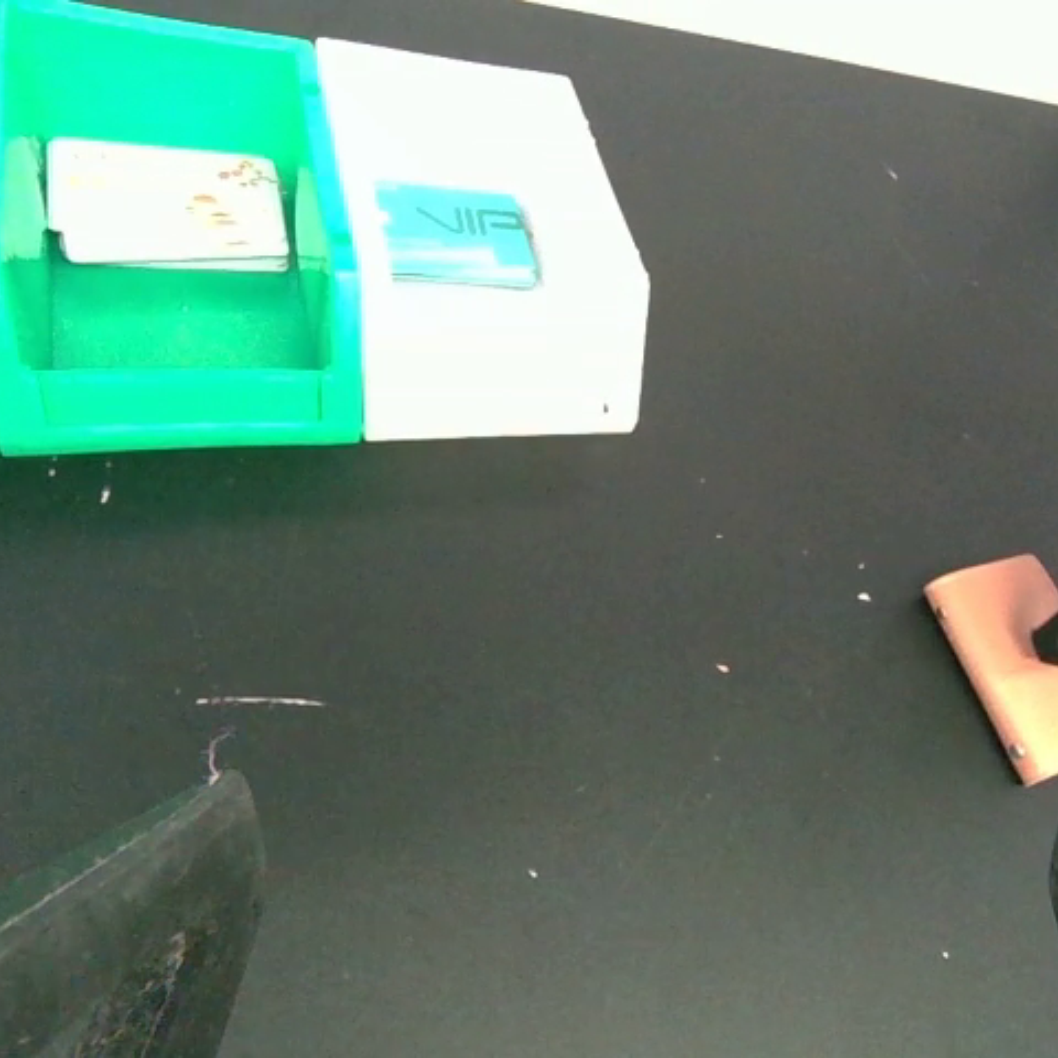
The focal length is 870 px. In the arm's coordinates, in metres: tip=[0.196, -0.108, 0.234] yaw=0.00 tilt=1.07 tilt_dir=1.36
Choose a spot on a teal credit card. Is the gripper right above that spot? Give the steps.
Teal credit card: pixel (448, 236)
Going straight down, the gripper lands at: (408, 1007)
Gap right in the picture: about -0.040 m (measured parallel to the ground, though from here the point appears right of the landing spot)
Gap up in the picture: about 0.343 m
Picture right, in the arm's axes = (cos(yaw), sin(yaw)) = (cos(0.00), sin(0.00)) = (1.000, 0.000)
Picture up, in the arm's axes = (-sin(yaw), cos(yaw)) = (0.000, 1.000)
Move = gap right * picture right + gap up * picture up = -0.040 * (1.000, 0.000) + 0.343 * (0.000, 1.000) = (-0.040, 0.343) m
Target = tip + move = (0.196, -0.108) + (-0.040, 0.343) = (0.156, 0.235) m
Distance to move = sqrt((-0.040)^2 + 0.343^2) = 0.345 m
Lined up (within 0.02 m)? 0.345 >= 0.02, so no
